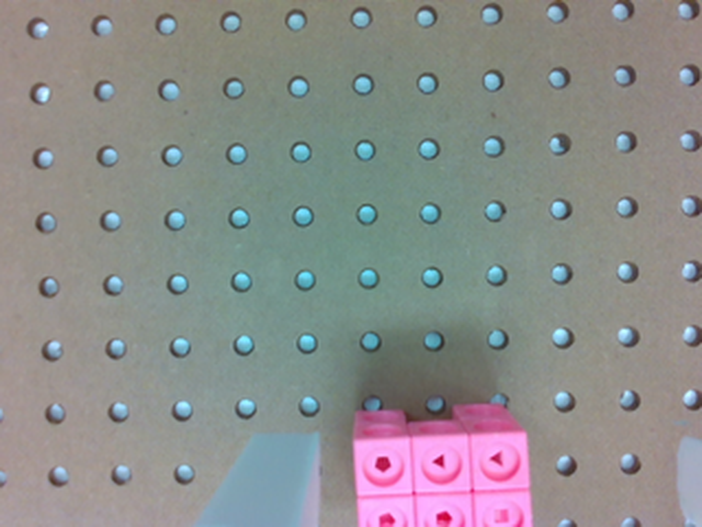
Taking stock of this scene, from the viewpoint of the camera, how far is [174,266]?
0.876 ft

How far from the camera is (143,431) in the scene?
27.0 cm

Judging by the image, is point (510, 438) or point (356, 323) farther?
point (356, 323)

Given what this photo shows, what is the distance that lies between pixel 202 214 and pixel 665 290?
0.184 metres

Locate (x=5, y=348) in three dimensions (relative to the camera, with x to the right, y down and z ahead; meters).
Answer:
(-0.138, 0.034, 0.269)

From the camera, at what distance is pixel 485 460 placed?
0.231m

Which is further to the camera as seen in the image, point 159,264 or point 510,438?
point 159,264

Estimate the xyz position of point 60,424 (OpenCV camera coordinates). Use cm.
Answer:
(-11.6, 6.5, 27.0)

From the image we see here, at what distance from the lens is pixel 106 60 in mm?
265

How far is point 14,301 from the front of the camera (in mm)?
269

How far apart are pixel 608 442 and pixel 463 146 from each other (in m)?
0.130

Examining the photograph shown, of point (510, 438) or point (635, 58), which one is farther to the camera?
point (635, 58)

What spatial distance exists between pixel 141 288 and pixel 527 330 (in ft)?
0.504

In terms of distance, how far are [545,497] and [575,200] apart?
0.118m

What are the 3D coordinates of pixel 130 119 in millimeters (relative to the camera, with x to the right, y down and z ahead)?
(-87, -56, 265)

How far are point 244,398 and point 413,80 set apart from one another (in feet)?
0.466

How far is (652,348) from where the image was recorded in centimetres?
26.6

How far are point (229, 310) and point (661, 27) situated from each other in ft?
0.658

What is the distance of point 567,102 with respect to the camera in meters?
0.263

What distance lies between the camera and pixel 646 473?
0.268 m

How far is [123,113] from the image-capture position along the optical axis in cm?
26.5
